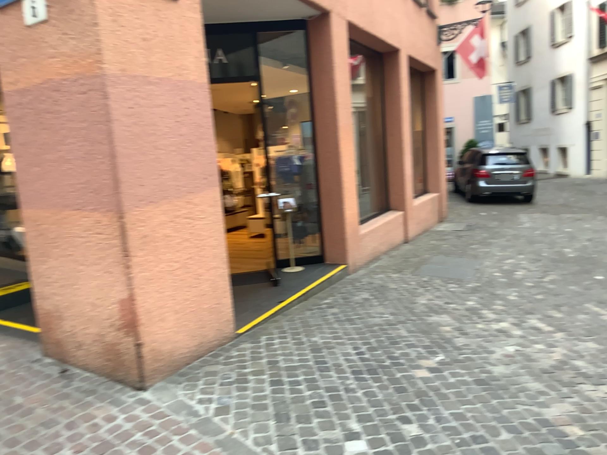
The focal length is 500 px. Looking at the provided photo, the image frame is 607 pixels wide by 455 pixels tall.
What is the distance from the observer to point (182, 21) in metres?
3.28

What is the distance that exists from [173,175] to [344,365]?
1664 millimetres

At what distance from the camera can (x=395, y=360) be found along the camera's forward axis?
3.38 metres

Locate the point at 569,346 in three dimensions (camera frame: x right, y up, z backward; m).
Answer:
(2.00, -0.87, -3.71)

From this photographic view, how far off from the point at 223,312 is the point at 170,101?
1541 mm

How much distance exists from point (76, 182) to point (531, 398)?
2920mm

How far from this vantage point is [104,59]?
9.04 feet

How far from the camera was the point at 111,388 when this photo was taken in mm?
2982

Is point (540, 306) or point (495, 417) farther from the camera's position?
point (540, 306)

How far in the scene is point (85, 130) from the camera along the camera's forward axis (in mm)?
2879

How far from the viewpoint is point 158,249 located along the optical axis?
313 cm

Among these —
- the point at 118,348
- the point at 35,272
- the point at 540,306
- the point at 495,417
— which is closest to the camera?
the point at 495,417

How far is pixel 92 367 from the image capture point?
126 inches

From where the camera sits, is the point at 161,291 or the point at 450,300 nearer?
the point at 161,291

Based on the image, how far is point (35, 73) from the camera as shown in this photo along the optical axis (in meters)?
3.00

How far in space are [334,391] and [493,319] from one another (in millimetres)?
2030

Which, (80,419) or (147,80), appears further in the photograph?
(147,80)

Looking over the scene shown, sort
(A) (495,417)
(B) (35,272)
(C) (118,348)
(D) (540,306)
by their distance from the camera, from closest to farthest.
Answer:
(A) (495,417) < (C) (118,348) < (B) (35,272) < (D) (540,306)

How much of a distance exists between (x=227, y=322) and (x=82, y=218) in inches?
51.6

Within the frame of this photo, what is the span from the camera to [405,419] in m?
2.59

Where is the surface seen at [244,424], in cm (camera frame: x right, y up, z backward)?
(-28, -100, -256)

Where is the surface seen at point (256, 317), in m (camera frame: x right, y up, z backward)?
(-0.36, -0.76, -4.24)

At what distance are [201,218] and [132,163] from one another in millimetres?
748
